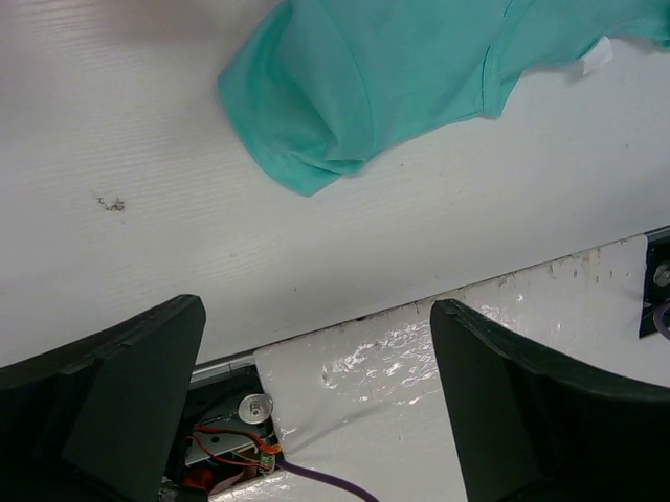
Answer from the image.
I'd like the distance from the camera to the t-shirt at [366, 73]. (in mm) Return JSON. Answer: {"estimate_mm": 256}
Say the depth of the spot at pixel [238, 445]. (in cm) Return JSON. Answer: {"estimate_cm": 36}
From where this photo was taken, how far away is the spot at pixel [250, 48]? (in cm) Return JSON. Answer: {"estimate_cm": 27}
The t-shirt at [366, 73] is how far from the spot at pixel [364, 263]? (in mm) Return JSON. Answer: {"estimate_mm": 148}
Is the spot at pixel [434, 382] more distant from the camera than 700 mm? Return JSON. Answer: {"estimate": false}
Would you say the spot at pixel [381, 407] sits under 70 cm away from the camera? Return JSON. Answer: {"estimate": true}
